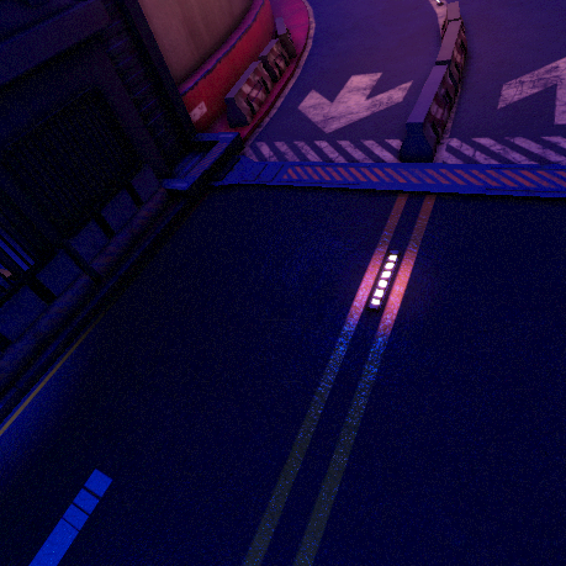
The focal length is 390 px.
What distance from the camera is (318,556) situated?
407 centimetres

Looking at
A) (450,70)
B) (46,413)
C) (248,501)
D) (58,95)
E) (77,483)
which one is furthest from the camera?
(450,70)

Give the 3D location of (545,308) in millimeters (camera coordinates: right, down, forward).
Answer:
(3309, 308, 5129)

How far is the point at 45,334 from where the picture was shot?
690 cm

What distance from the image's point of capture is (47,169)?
727 cm

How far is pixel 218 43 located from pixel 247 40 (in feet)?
4.32

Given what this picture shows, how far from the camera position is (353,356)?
5.40 m

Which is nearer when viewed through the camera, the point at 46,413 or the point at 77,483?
the point at 77,483

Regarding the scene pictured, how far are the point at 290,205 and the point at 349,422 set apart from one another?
4.62 meters

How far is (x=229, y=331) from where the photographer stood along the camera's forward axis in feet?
20.5

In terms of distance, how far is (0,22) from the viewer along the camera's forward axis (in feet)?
20.6

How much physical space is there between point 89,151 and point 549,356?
315 inches

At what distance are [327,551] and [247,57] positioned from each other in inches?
560

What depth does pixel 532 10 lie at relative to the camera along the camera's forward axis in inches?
444

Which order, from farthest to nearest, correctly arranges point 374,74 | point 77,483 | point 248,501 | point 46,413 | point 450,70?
1. point 374,74
2. point 450,70
3. point 46,413
4. point 77,483
5. point 248,501

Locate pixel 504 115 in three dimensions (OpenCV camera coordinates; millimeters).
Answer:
(4614, -3518, 8149)

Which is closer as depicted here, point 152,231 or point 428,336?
point 428,336

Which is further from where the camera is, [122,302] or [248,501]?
[122,302]

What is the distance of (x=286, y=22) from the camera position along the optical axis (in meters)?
17.3

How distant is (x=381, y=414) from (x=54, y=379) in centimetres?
527

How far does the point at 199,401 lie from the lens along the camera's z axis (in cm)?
557

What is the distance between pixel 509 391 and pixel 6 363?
7304 mm

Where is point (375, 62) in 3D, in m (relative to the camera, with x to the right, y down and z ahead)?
(2.84, -6.84, 11.83)
